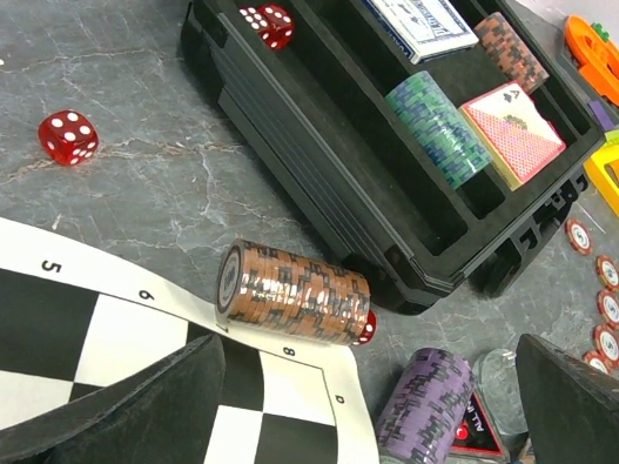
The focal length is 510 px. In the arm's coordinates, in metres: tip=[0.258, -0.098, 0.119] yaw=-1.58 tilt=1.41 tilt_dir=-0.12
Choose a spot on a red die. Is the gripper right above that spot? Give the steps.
Red die: pixel (68, 135)
Where the gripper would land: (246, 414)
Gap right in the picture ~ -0.096 m
Gap up in the picture ~ 0.107 m
Picture right, in the arm's axes = (cos(yaw), sin(yaw)) = (cos(-1.58), sin(-1.58)) = (-0.009, -1.000)
Picture up, in the arm's axes = (-sin(yaw), cos(yaw)) = (1.000, -0.009)
Move = gap right * picture right + gap up * picture up = -0.096 * (-0.009, -1.000) + 0.107 * (1.000, -0.009) = (0.108, 0.095) m
Target = tip + move = (0.258, -0.098) + (0.108, 0.095) = (0.366, -0.003) m
Length of the move = sqrt(0.108**2 + 0.095**2) = 0.144 m
Lined up (within 0.02 m)? 0.144 >= 0.02, so no
